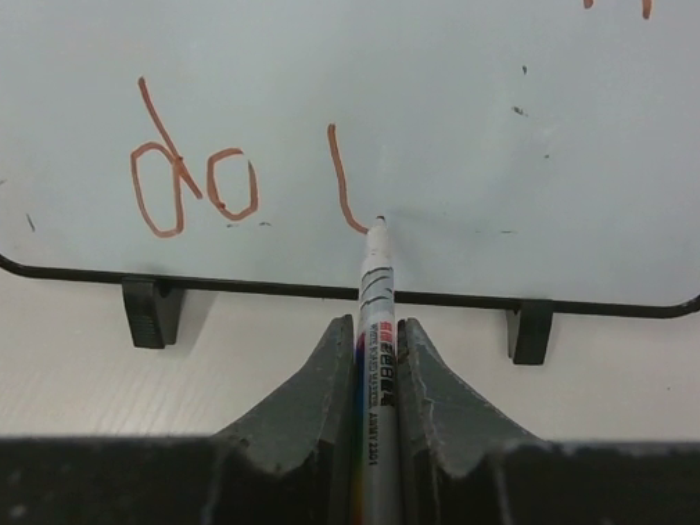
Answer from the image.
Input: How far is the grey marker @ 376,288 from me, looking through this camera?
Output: 0.168 metres or so.
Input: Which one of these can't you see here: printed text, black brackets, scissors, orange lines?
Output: Scissors
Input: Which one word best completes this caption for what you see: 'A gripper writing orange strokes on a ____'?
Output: Whiteboard
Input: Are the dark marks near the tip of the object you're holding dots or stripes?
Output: Stripes
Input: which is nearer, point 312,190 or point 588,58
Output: Should be point 588,58.
